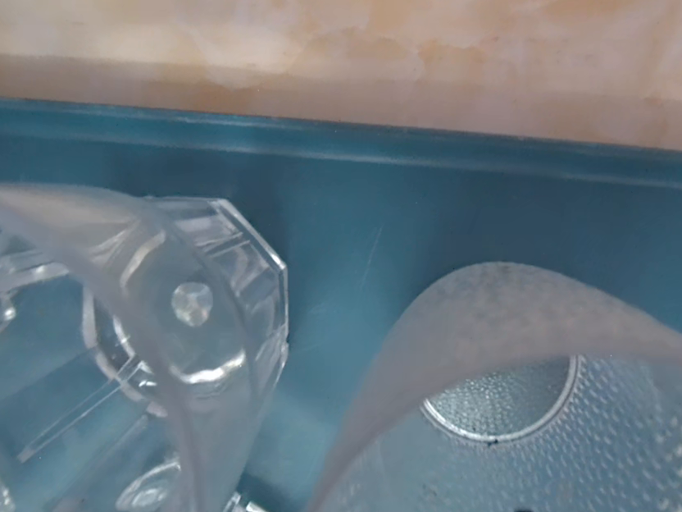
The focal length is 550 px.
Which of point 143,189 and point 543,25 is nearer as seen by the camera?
point 543,25

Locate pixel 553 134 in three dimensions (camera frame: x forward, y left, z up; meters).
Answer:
(0.150, -0.060, 0.032)

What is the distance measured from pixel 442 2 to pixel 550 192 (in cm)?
5.7

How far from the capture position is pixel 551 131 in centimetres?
15.0

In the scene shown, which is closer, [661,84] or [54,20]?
[661,84]

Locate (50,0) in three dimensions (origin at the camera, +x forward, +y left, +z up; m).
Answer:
(0.167, 0.085, 0.071)

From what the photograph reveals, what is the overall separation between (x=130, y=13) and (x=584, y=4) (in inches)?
5.07

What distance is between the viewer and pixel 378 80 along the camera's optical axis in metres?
0.155

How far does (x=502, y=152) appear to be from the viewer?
0.149m

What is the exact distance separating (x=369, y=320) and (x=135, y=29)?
0.105 metres

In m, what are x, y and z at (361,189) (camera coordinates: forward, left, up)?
(0.158, -0.007, 0.018)

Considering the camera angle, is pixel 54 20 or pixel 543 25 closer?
pixel 543 25

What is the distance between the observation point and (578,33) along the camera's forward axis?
0.144 metres

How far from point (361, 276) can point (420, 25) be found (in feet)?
0.225

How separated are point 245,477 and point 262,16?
0.133 meters

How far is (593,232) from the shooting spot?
14.9 centimetres

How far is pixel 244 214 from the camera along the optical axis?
0.541ft

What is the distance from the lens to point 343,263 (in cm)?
16.3

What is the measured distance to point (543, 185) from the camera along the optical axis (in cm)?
14.9

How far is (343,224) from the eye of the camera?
161mm

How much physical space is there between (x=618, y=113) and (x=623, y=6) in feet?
0.087
